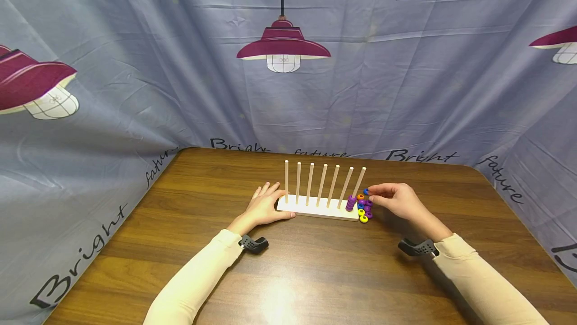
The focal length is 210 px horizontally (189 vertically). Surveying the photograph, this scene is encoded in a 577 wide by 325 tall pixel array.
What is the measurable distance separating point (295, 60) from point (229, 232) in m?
0.446

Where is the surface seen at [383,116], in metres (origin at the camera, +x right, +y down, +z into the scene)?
(0.274, -0.141, 0.581)

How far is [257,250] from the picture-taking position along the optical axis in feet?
1.531

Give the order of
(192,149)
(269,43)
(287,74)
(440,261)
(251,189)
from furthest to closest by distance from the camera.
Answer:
(192,149)
(251,189)
(287,74)
(269,43)
(440,261)

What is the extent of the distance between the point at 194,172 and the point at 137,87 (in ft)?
0.958

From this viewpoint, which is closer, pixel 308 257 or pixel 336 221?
pixel 308 257

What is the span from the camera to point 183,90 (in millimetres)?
552

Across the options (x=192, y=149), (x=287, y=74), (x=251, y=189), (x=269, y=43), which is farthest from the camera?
(x=192, y=149)

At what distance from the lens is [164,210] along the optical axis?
56.5cm

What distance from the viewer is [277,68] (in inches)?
19.61

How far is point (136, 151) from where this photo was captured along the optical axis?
1.832ft

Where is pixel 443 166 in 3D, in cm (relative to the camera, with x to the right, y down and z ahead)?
(52.0, 1.5, 69.0)

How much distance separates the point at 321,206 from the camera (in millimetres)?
554

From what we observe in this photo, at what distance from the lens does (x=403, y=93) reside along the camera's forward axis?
1.733 ft

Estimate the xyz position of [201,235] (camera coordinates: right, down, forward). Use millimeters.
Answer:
(-197, 195, 510)

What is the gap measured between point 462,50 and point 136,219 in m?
0.879

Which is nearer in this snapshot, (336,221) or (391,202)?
(391,202)

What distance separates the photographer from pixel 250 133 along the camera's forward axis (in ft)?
2.248

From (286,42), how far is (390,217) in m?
0.527

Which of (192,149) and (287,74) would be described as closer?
(287,74)

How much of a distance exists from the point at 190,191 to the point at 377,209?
526mm

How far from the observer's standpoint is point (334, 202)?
1.839 feet

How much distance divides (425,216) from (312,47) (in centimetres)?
45.4
